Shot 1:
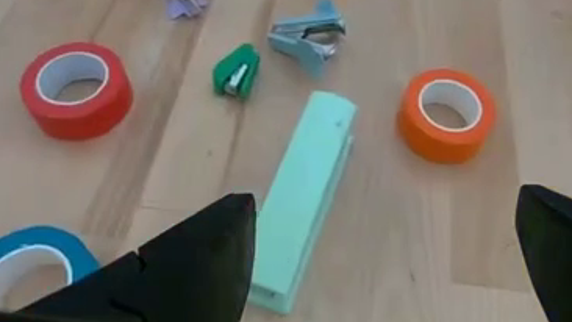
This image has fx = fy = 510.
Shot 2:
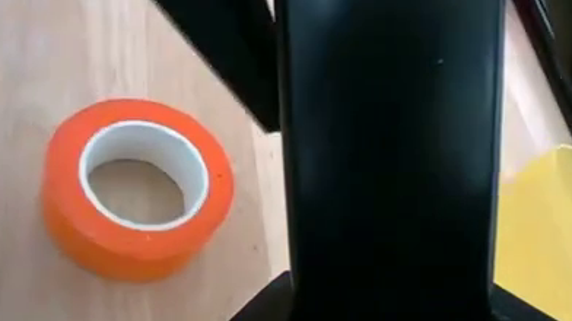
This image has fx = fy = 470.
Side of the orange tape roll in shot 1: right.
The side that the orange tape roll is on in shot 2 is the left.
